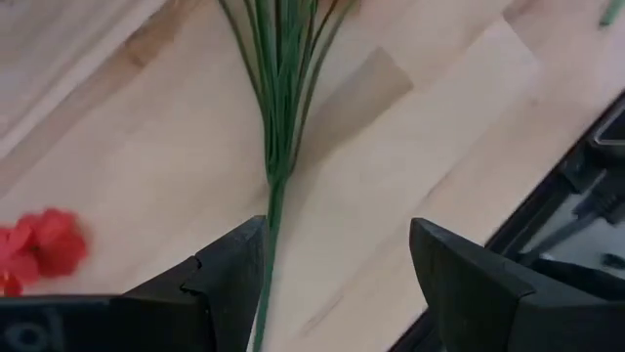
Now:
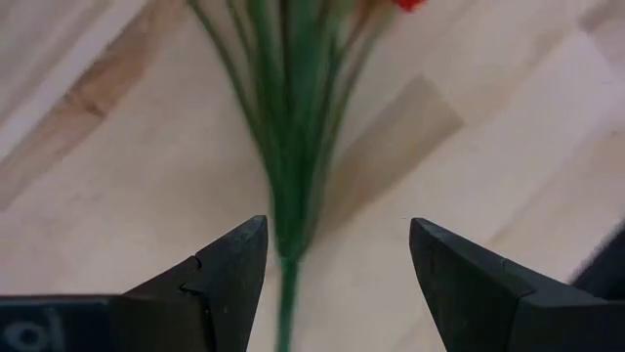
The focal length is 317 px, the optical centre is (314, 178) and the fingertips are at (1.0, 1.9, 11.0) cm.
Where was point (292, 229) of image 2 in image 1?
[279, 153]
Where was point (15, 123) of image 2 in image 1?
[78, 68]
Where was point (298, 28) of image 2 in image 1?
[288, 8]
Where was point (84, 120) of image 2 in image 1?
[127, 69]
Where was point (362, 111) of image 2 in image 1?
[336, 72]
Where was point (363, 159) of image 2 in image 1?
[337, 109]
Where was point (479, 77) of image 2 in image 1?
[424, 51]
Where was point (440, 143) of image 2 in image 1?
[396, 99]
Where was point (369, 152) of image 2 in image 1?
[342, 104]
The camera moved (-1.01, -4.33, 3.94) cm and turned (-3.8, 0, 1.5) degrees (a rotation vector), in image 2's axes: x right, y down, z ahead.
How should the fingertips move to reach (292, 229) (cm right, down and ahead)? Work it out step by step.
Match in image 1: (279, 153)
Lens distortion: small
Without the rotation = (279, 153) rotated by (3.8, 0, -1.5) degrees = (278, 133)
Disparity in y = 133 − 229 = -96 px
Pixels from centre = 133 − 178 = -45 px
Depth = (focal length × move down − pixels from centre × move ahead) ÷ disparity = (317 × (-4.33) − (-45) × 3.94) ÷ (-96) = (-1372.61 − (-177.3)) ÷ (-96) = -1195.31 ÷ (-96) = 12.5 cm
Right of the camera = (x − centre x) × depth ÷ focal length = (292 − 314) × 12.5 ÷ 317 = -0.9 cm
Down from the camera = (y − centre y) × depth ÷ focal length = (229 − 178) × 12.5 ÷ 317 = 2.0 cm
From the fingertips = (right, down, depth) − fingertips = (-0.9, 2.0, 12.5) − (1.0, 1.9, 11.0) = (-1.9, 0.1, 1.5) cm
Between the fingers? maybe
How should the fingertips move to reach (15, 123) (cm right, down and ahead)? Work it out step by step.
Match in image 1: (78, 68)
Lens distortion: small
Without the rotation = (78, 68) rotated by (3.8, 0, -1.5) degrees = (69, 50)
Disparity in y = 50 − 123 = -73 px
Pixels from centre = 50 − 178 = -128 px
Depth = (focal length × move down − pixels from centre × move ahead) ÷ disparity = (317 × (-4.33) − (-128) × 3.94) ÷ (-73) = (-1372.61 − (-504.32)) ÷ (-73) = -868.29 ÷ (-73) = 11.9 cm
Right of the camera ≈ -11.4 cm
Down from the camera ≈ -2.1 cm
From the fingertips = (right, down, depth) − fingertips = (-11.4, -2.1, 11.9) − (1.0, 1.9, 11.0) = (-12.4, -4.0, 0.9) cm
Between the fingers? no
